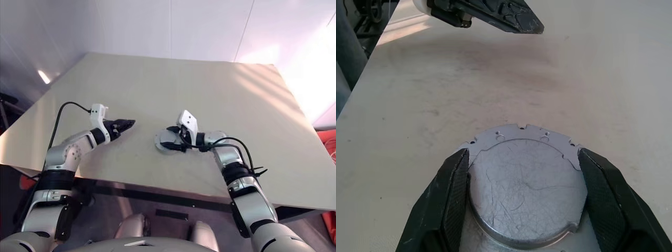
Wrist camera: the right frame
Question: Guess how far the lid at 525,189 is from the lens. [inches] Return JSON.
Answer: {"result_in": 3.6}

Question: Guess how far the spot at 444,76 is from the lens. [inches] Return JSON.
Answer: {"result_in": 7.4}

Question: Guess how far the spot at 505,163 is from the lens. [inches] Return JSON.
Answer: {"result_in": 4.0}

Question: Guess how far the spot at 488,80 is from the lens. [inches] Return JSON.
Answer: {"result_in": 7.2}

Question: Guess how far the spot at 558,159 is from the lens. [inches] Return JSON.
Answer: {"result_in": 4.0}

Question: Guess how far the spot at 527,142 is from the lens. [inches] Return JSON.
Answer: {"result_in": 4.3}

